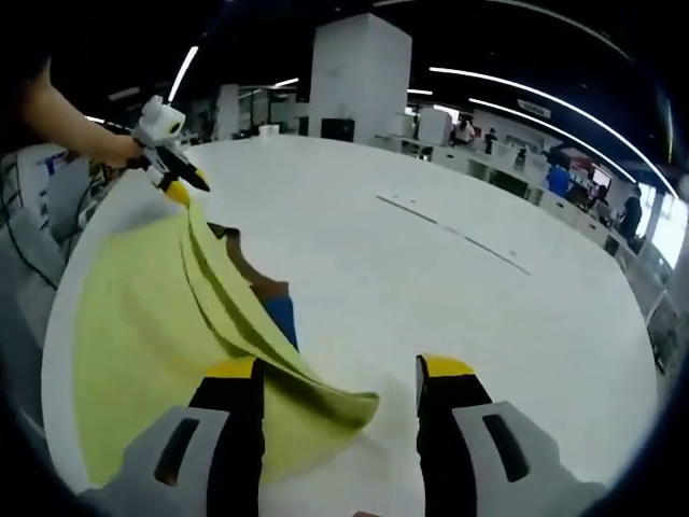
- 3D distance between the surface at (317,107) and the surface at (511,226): 331.0 centimeters
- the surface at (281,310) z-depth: 16.2 centimeters
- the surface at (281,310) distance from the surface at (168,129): 34.9 centimeters
